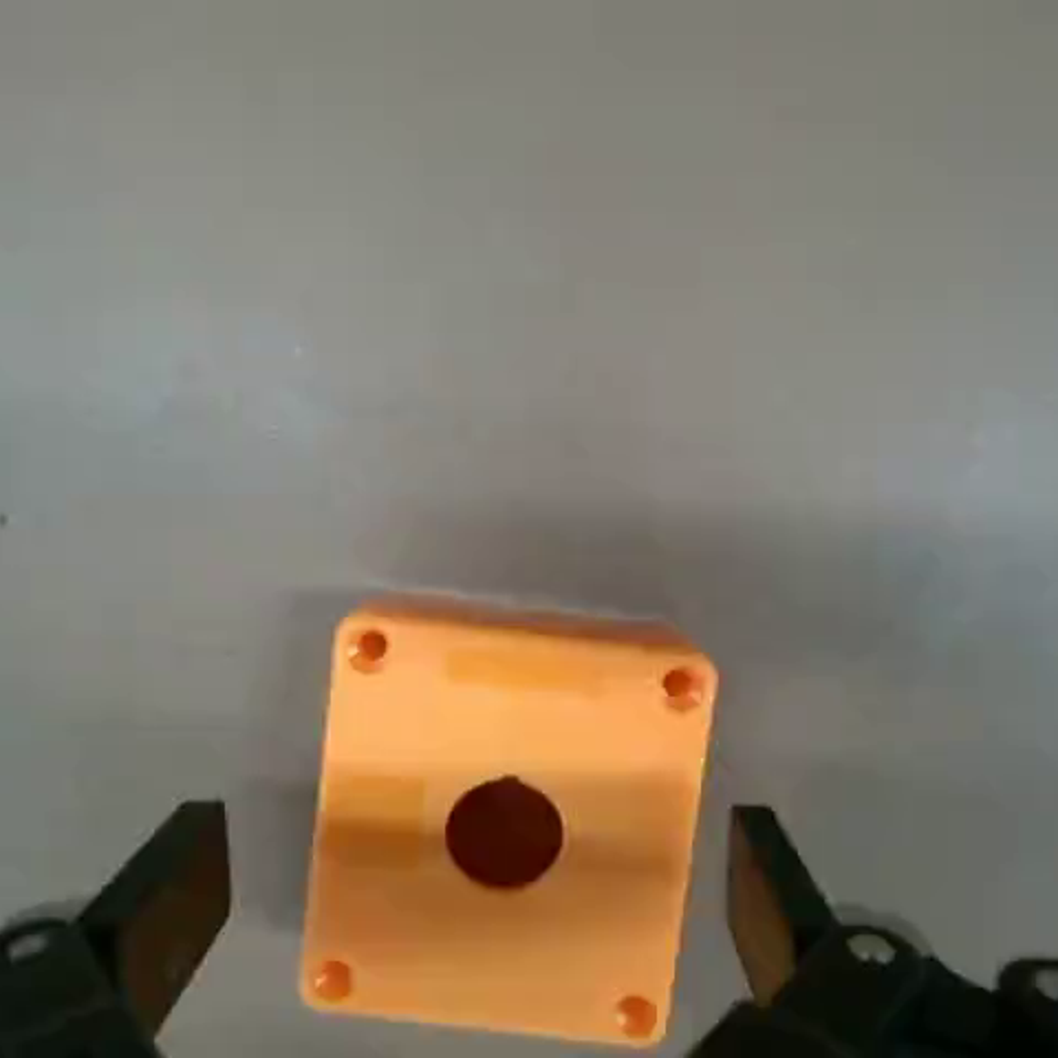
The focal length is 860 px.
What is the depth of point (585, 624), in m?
0.18
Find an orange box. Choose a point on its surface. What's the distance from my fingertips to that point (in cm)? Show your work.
Where the fingertips would meet: pixel (483, 818), depth ≈ 15.6 cm
Orange box: pixel (516, 759), depth ≈ 15.7 cm
Forward = object depth − fingertip depth = 15.7 − 15.6 = 0.1 cm
Right of the fingertips ≈ 0.6 cm
Down from the fingertips ≈ -1.1 cm
Straight-line distance = √(forward² + right² + down²) = √(0.1² + 0.6² + (-1.1)²) = 1.3 cm
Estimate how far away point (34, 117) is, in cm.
17.9
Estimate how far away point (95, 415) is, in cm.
18.3
